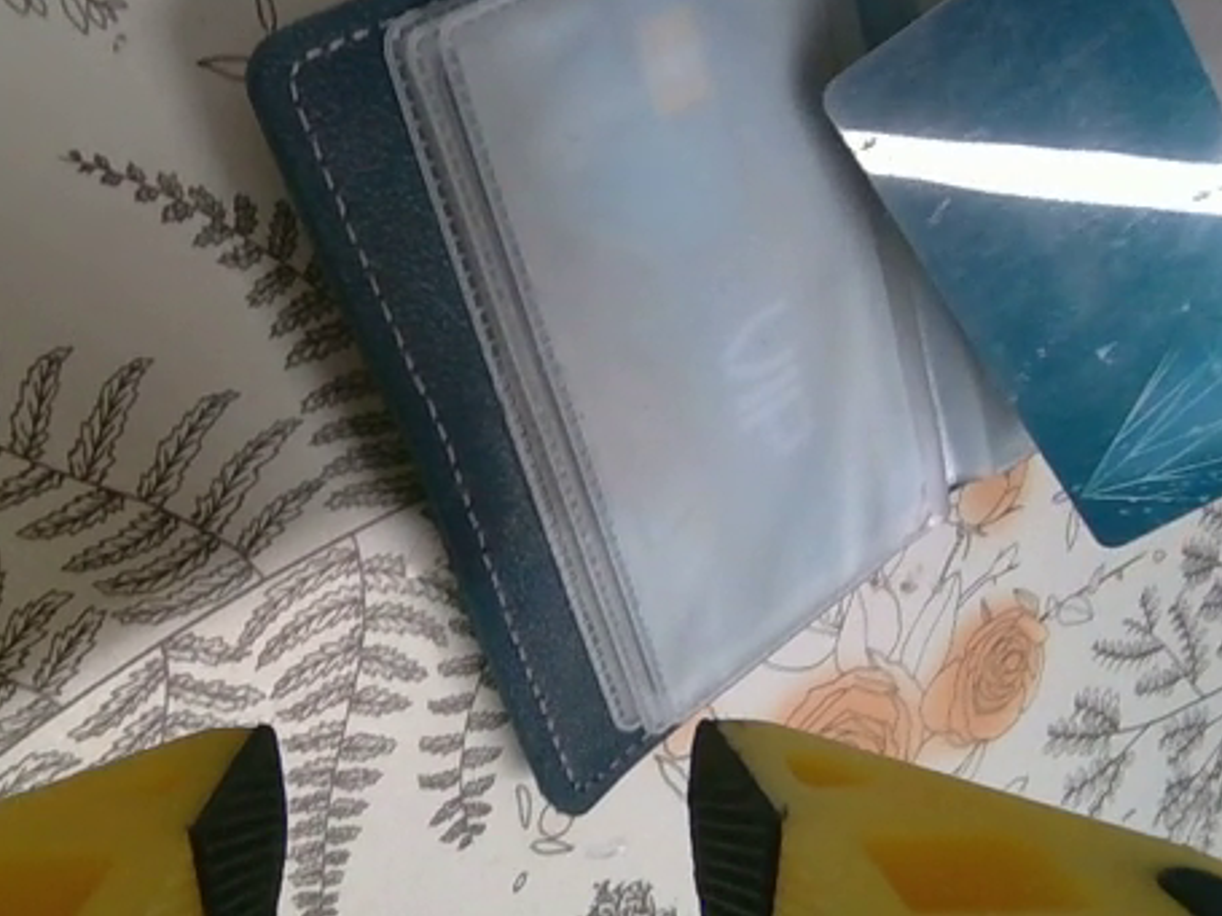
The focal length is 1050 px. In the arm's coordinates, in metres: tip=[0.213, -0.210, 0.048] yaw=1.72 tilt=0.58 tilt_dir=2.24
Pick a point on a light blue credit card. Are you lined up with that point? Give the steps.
Light blue credit card: pixel (1107, 251)
Spot straight below the gripper: (338, 631)
Error right in the image ≈ 0.093 m
Error up in the image ≈ 0.043 m
Image right, in the arm's axes = (cos(yaw), sin(yaw)) = (cos(1.72), sin(1.72)) = (-0.149, 0.989)
Image up, in the arm's axes = (-sin(yaw), cos(yaw)) = (-0.989, -0.149)
Move = error right × image right + error up × image up = 0.093 × (-0.149, 0.989) + 0.043 × (-0.989, -0.149) = (-0.056, 0.086) m
New position = tip + move = (0.213, -0.210) + (-0.056, 0.086) = (0.157, -0.124) m
Length of the move = √((-0.056)² + 0.086²) = 0.103 m
Lined up (within 0.02 m)? 0.103 ≥ 0.02, so no
